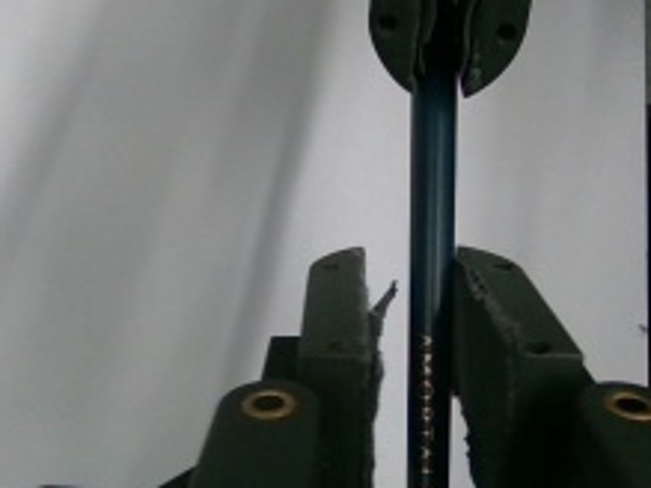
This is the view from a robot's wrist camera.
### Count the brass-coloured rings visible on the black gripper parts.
Two

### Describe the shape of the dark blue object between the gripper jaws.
Long, thin and straight

### Does point 539,358 appear deeper in the image than point 99,290?
Nope

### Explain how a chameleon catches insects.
It shoots out its long, sticky tongue to grab them.

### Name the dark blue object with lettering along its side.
A pencil

